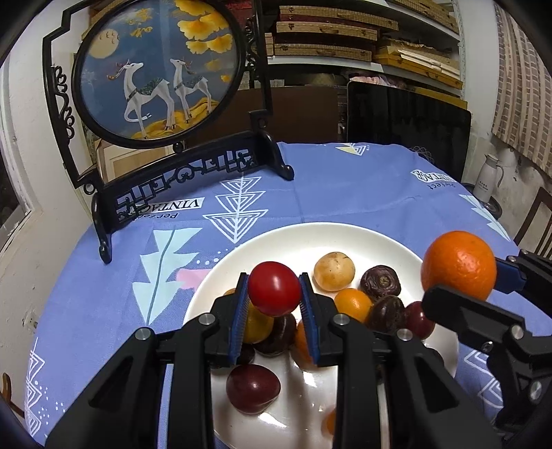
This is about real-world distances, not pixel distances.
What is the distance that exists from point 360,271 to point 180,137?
34.0 cm

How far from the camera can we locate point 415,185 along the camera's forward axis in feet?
1.179

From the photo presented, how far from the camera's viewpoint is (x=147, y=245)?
28.6 centimetres

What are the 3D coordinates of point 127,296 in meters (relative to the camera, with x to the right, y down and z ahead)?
(-0.189, 0.090, 0.216)

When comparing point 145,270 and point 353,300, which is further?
point 145,270

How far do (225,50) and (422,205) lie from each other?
17.50 inches

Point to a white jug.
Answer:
[488, 178]

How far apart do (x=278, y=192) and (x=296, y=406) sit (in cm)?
32.8

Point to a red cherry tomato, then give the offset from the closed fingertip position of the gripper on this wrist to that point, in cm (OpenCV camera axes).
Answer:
(274, 288), offset (0.1, -0.5, -3.0)

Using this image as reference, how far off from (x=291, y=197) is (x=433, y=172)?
0.373 meters

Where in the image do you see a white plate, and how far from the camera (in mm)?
(276,241), 239 mm

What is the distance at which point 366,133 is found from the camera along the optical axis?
966 mm

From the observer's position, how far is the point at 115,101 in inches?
8.59

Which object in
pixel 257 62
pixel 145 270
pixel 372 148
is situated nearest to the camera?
pixel 145 270

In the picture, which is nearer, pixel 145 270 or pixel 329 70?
pixel 145 270

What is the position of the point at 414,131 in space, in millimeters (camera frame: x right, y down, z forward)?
(795, -539, 910)

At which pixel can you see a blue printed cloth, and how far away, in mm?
[345,193], 364 mm

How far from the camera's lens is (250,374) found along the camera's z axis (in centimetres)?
11.9

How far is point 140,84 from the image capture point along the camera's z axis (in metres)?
0.229

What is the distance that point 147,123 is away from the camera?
0.271 m

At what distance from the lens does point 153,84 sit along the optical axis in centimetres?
24.2

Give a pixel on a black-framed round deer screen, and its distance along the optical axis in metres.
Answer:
(155, 76), 0.235 metres
